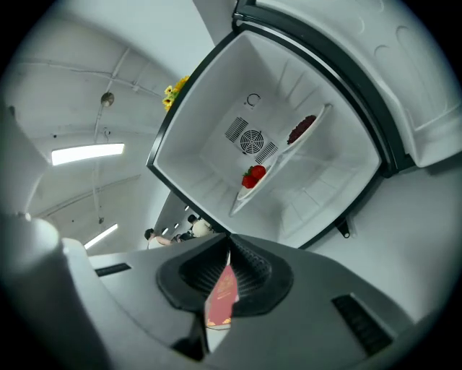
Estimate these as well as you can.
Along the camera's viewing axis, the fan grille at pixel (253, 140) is 0.364 m out.
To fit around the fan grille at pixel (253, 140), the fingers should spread 0.082 m.
